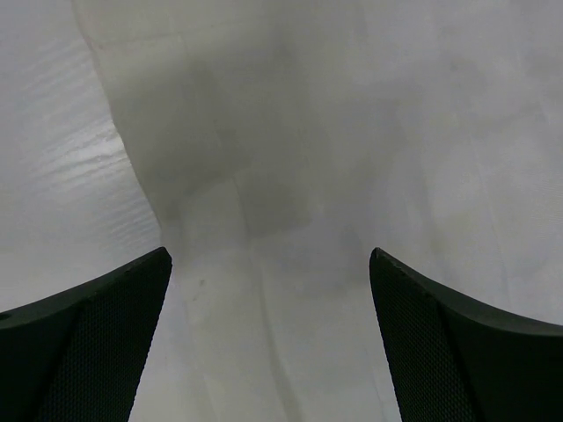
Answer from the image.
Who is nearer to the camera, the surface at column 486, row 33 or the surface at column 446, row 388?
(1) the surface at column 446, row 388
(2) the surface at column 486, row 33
1
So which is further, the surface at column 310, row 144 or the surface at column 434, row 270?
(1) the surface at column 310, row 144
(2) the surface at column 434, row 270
2
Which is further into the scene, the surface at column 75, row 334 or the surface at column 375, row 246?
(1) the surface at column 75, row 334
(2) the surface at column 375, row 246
2
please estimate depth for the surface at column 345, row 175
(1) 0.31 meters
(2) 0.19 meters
2
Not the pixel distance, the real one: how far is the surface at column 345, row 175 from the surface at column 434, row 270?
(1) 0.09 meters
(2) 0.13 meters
1
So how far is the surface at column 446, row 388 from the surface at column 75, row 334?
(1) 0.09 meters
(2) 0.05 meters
1
